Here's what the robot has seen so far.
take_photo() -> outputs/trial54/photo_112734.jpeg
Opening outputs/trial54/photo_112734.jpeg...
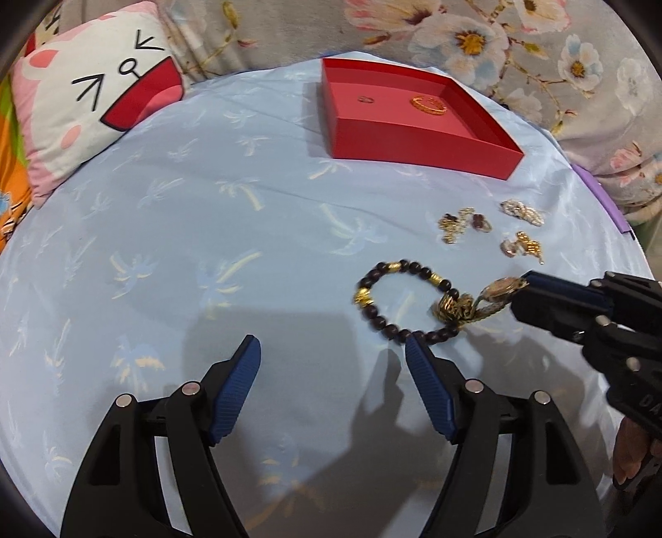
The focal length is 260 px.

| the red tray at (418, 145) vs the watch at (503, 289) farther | The red tray |
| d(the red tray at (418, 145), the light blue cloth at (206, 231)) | 0.213 metres |
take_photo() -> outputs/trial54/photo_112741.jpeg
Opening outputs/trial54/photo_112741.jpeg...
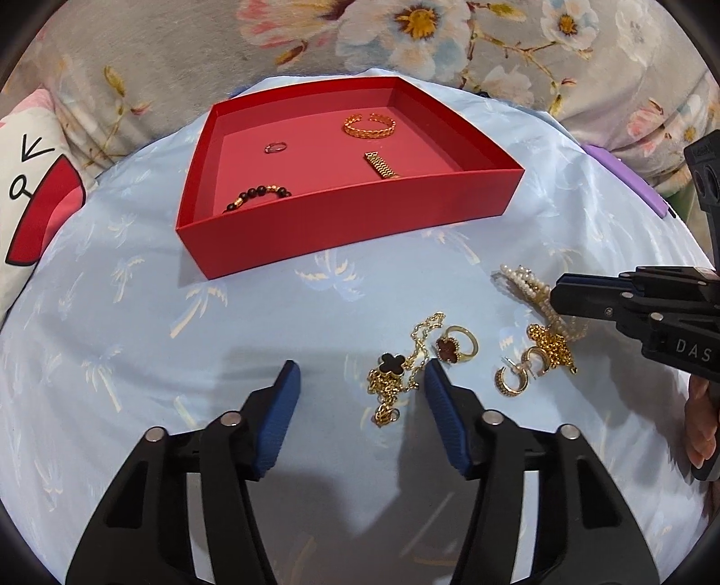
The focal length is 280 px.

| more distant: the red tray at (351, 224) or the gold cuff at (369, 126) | The gold cuff |
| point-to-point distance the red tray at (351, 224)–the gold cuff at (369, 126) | 0.195 metres |
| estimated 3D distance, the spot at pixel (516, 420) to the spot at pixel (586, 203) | 0.273 metres |
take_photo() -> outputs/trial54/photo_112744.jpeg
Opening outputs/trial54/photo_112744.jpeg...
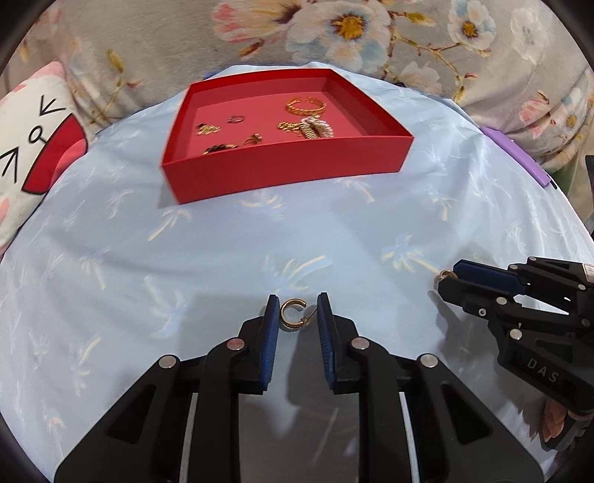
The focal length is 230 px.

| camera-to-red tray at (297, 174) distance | 0.203 metres |
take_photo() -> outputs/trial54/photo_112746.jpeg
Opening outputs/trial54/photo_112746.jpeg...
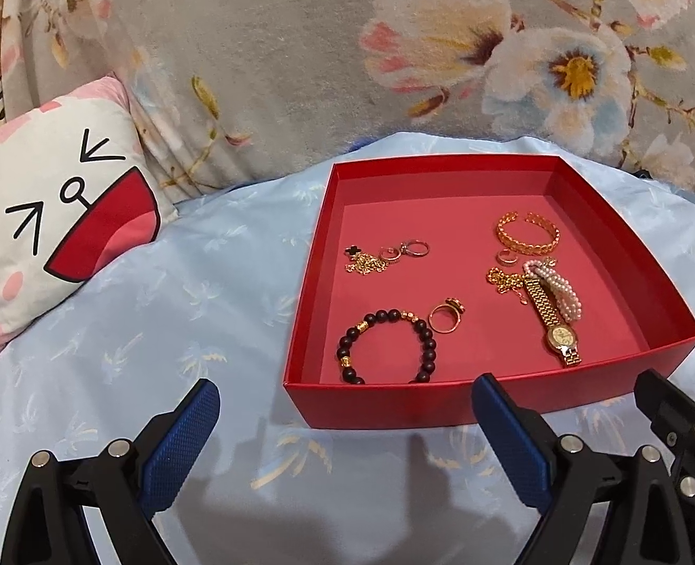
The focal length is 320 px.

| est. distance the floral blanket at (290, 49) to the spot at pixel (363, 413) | 0.385 metres |
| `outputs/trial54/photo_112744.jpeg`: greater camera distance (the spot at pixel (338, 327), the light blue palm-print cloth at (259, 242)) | The light blue palm-print cloth at (259, 242) |
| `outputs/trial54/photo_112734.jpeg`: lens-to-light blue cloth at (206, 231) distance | 0.168 metres |
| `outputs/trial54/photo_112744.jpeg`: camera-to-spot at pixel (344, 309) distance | 0.133 metres |
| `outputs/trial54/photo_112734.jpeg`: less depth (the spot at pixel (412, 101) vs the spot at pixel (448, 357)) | The spot at pixel (448, 357) |
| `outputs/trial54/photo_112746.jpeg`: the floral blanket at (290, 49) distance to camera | 0.309 metres |
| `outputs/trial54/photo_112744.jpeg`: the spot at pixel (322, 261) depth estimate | 0.156 metres |
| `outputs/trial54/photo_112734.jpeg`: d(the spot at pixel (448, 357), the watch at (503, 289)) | 0.051 metres |
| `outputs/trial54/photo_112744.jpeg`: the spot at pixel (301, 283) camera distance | 0.144 metres |
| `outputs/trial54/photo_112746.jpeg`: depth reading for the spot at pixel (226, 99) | 0.360 metres |
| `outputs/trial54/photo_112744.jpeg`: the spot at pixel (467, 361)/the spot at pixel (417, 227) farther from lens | The spot at pixel (417, 227) |
